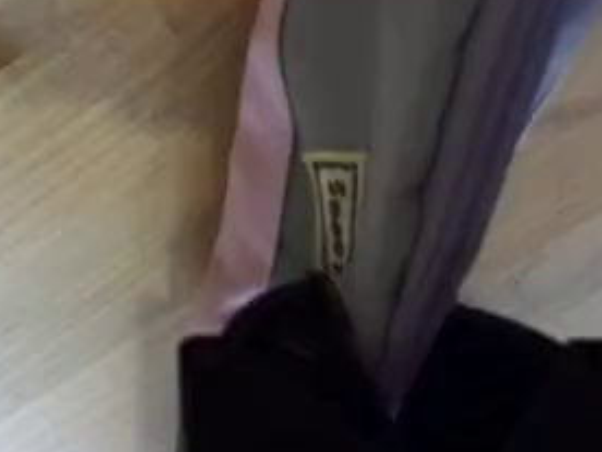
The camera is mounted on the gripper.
Input: Less than 10 cm from the camera: is that where point (125,442) is? Reply YES or NO.
Output: NO
Input: Please report the distance between the lens and point (221,184).
Output: approx. 24.9 cm
Input: What is the true 3D distance from point (151,317) to point (97,149)?
Output: approx. 5.6 cm
